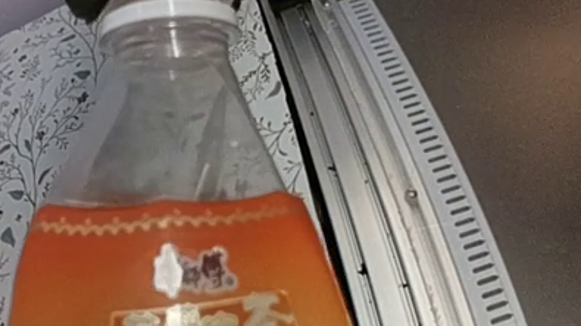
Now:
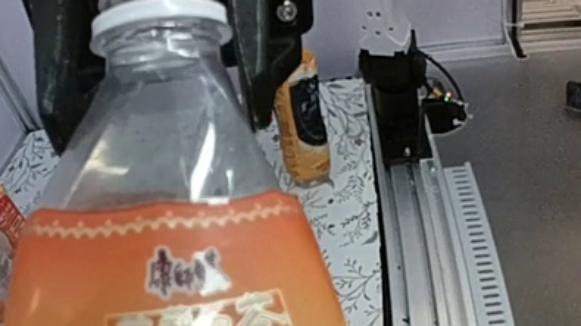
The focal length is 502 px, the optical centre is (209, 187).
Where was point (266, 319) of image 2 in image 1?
moved
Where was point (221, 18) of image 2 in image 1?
moved
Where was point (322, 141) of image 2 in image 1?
hidden
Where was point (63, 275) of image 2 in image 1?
moved
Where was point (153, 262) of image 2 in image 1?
moved
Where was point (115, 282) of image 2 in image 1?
moved
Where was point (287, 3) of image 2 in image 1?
moved
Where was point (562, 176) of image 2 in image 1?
out of view
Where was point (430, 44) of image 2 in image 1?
out of view
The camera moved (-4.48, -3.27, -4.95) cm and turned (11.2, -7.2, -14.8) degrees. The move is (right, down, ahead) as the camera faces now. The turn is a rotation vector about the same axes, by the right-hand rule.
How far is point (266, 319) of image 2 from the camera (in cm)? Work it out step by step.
In image 1: it moved, so can't triangulate
Depth by eye ≈ 6.1 cm
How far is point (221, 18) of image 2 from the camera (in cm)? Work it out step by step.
In image 1: it moved, so can't triangulate
Depth by eye ≈ 9.5 cm
